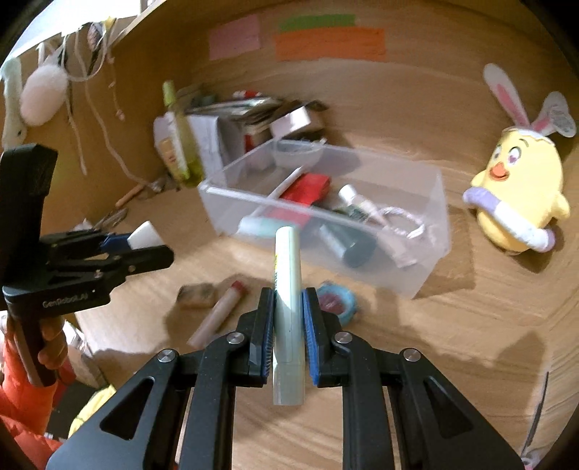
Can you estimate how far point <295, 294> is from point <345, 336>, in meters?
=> 0.040
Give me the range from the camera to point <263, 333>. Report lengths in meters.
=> 0.079
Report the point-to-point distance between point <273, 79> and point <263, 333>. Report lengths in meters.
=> 0.455
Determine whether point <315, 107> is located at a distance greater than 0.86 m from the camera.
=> No
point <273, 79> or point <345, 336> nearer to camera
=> point <345, 336>
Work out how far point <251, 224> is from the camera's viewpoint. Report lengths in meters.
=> 0.243
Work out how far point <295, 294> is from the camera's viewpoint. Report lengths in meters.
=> 0.112
